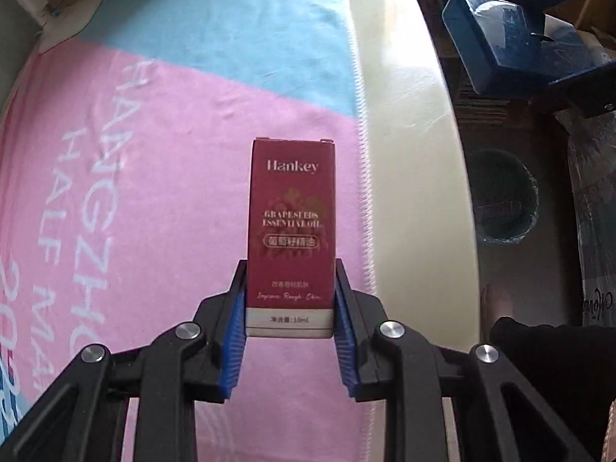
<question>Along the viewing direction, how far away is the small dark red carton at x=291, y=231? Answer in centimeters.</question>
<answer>10.0 cm</answer>
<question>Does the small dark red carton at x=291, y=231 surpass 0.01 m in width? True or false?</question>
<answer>true</answer>
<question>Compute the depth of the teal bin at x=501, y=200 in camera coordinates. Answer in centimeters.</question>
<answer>75.0 cm</answer>
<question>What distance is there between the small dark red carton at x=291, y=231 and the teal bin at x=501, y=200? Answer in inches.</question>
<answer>34.7 in</answer>
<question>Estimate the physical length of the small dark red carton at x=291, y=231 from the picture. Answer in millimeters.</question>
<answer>65 mm</answer>
